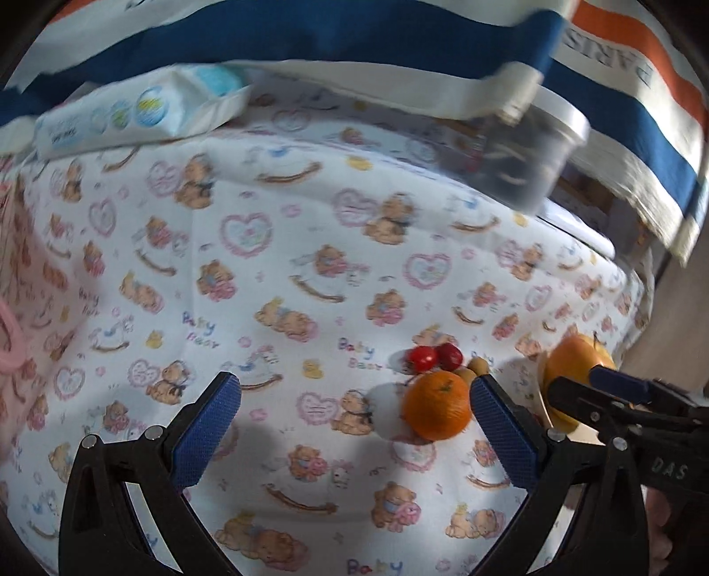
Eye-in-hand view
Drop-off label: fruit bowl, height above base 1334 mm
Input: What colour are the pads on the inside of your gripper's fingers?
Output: Dark blue
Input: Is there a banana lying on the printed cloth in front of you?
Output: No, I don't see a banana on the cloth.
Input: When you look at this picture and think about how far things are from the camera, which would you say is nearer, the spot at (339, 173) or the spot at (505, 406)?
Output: The spot at (505, 406)
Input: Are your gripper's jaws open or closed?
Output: Your question is about my jaws, and they are open.
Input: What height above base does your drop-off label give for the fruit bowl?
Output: 1334 mm
